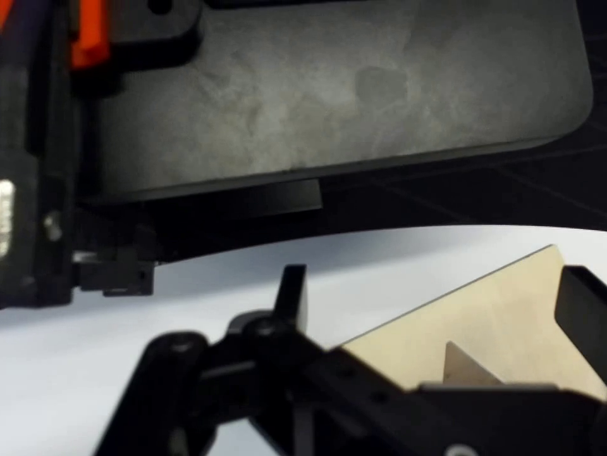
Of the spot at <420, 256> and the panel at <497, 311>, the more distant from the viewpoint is the spot at <420, 256>.
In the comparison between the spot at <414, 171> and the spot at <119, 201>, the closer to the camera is the spot at <119, 201>.
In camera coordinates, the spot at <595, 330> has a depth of 5.0 inches.
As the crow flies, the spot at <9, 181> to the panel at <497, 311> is 7.3 inches.
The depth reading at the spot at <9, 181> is 4.3 inches.
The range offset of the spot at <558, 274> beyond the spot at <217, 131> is 1.9 inches.
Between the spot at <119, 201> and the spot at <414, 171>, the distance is 36.9 inches.
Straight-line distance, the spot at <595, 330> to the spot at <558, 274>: 3.7 inches.
